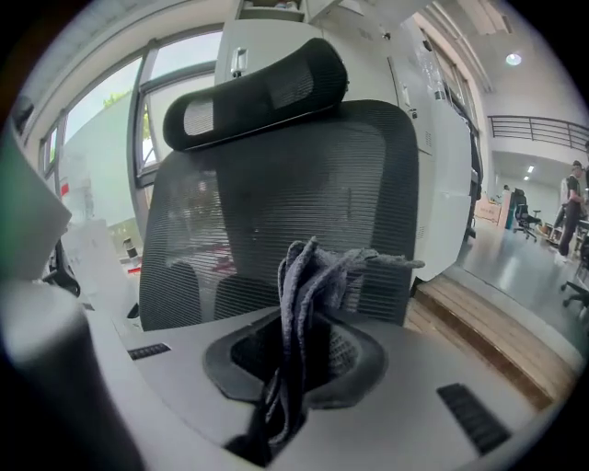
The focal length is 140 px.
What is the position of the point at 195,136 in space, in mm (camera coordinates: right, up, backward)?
(-199, 195, -201)

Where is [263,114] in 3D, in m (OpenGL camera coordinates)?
(-0.053, 0.191, -0.173)

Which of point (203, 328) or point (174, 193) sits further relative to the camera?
point (174, 193)

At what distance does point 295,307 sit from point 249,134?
258 millimetres

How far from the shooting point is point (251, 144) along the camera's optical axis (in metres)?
0.194

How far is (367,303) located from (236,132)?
0.310m

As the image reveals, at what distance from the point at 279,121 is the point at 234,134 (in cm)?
8.3

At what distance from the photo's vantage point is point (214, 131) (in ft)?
0.641

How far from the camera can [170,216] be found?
8.59 inches

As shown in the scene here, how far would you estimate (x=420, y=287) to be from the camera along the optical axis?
689 mm

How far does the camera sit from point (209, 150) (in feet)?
0.709

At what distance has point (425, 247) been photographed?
0.635 m

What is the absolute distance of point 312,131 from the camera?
0.174 metres

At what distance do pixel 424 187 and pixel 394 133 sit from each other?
1.855 feet

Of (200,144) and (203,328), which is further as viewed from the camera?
(200,144)

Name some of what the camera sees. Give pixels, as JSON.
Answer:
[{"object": "bunched grey cloth", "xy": [317, 275]}]

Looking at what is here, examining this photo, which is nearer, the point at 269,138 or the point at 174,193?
the point at 269,138

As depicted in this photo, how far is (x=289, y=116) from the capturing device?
0.176 m
